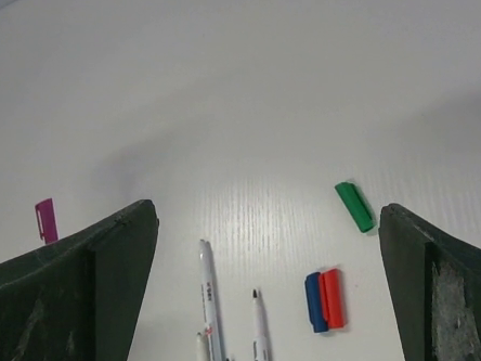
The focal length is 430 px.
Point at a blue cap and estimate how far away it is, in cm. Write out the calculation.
Pixel: (315, 312)
Endpoints: (311, 275), (320, 332)
Size in pixels = sqrt((320 - 311)**2 + (332 - 275)**2) = 58 px
Physical size ~ 3.9 cm
Distance from the camera = focal length * physical size / size in pixels = 430 * 3.9 / 58 = 28.9 cm
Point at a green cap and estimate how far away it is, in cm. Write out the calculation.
Pixel: (354, 201)
Endpoints: (343, 182), (370, 228)
Size in pixels = sqrt((370 - 343)**2 + (228 - 182)**2) = 53 px
Physical size ~ 4.0 cm
Distance from the camera = focal length * physical size / size in pixels = 430 * 4.0 / 53 = 32.5 cm
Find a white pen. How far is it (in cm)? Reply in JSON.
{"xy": [203, 353], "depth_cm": 33.8}
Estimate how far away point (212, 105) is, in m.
0.420
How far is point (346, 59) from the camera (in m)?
0.372
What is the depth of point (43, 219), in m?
0.474
